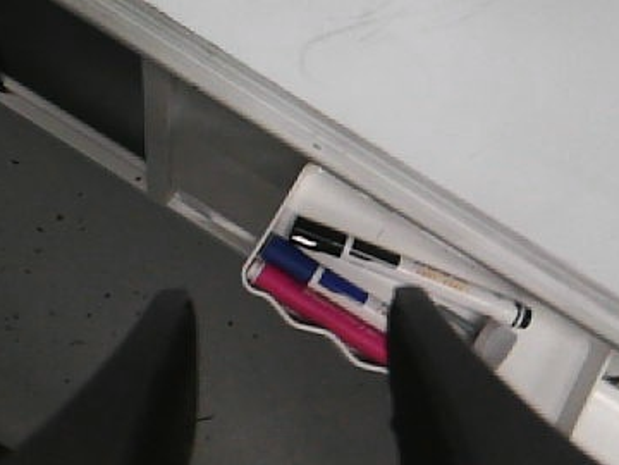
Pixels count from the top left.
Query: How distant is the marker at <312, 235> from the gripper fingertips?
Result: Looks like 362mm.
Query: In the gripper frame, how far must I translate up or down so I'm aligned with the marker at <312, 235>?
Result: Move 159mm down.
